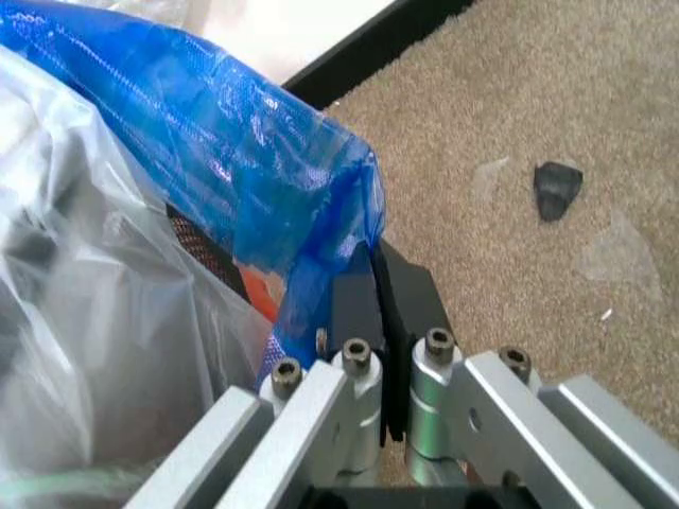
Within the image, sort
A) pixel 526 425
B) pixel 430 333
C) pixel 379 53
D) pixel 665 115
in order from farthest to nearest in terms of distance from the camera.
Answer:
pixel 379 53
pixel 665 115
pixel 430 333
pixel 526 425

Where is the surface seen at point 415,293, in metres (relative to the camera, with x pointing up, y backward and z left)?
(-0.009, -0.107, -0.025)

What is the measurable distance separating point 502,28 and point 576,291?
0.233 metres

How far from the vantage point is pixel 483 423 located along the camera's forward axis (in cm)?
7.2

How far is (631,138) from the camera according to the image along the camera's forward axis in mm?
276

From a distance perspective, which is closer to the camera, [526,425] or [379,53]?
[526,425]

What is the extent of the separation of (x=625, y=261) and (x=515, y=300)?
77 millimetres

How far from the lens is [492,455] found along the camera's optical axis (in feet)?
0.231

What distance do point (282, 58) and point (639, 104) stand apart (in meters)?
0.343

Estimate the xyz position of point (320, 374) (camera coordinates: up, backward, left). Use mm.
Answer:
(-20, -78, 3)

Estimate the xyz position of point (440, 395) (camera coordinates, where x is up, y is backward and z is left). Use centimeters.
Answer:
(-2.6, -8.5, -2.6)

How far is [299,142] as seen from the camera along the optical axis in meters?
0.118

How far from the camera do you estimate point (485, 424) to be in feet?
0.235

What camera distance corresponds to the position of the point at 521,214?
296 millimetres

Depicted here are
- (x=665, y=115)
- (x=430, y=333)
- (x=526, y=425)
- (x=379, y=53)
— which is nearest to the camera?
(x=526, y=425)

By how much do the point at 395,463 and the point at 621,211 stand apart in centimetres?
23.2

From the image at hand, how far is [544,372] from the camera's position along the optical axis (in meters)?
0.249

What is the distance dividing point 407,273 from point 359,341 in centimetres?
3.4

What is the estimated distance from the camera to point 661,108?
0.273 metres

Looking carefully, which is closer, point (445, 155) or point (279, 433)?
point (279, 433)

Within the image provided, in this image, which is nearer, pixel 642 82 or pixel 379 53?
pixel 642 82

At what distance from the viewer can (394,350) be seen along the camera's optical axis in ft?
0.320

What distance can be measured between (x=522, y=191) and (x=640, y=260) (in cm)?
9.1
